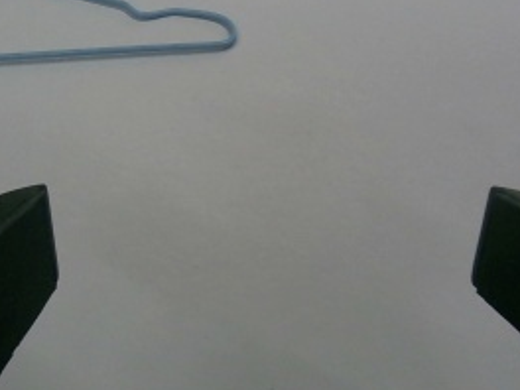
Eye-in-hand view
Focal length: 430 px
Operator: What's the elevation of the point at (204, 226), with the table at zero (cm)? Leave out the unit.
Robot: 0.0
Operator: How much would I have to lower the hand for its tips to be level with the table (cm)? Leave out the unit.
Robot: 8.7
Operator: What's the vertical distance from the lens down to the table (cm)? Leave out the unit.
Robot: 18.7
